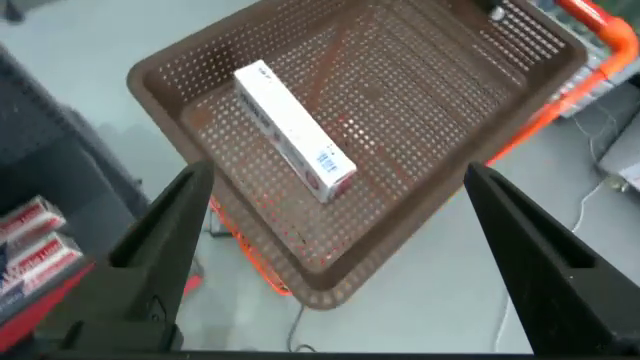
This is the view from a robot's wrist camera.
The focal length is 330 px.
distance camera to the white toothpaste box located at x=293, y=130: 40 cm.
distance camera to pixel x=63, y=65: 143 cm.
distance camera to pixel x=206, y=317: 108 cm.
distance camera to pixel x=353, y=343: 112 cm.
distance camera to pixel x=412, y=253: 127 cm.
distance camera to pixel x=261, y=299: 112 cm.
